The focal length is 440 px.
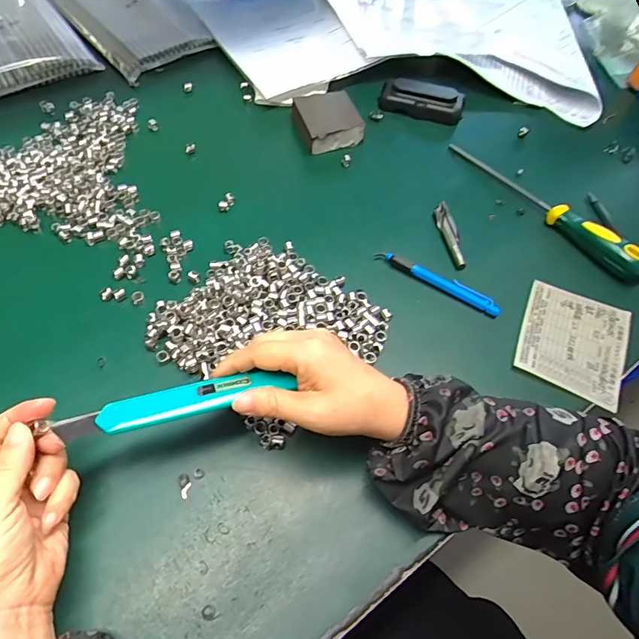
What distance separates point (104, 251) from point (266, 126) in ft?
0.897

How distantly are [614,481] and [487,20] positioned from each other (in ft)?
2.583

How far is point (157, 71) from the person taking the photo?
23.64 inches

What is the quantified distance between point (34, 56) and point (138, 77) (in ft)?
0.448

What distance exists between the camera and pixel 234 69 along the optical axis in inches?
23.76

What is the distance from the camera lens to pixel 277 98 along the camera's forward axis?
56.2 cm

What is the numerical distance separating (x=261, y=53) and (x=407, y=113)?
22.7cm

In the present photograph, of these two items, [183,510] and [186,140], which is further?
[186,140]

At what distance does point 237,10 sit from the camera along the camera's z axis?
702mm

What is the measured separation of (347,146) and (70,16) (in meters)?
0.468

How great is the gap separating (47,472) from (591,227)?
0.529 metres

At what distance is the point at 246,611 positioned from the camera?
28.5cm

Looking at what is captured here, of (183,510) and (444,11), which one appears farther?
(444,11)

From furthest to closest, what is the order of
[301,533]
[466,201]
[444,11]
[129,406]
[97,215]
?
1. [444,11]
2. [466,201]
3. [97,215]
4. [301,533]
5. [129,406]

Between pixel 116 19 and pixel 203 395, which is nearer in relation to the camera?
pixel 203 395

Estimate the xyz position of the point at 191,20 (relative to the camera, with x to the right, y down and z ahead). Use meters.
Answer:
(-0.191, -0.446, 0.647)

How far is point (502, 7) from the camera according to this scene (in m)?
0.761

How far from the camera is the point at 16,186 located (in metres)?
0.452

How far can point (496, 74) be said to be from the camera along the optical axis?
0.660m

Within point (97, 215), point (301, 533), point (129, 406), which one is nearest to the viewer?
point (129, 406)

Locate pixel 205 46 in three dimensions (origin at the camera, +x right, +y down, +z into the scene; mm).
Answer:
(-164, -390, 620)

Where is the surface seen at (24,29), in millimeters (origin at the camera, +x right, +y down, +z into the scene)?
(-411, -403, 591)

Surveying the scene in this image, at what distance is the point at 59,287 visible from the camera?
40.1cm
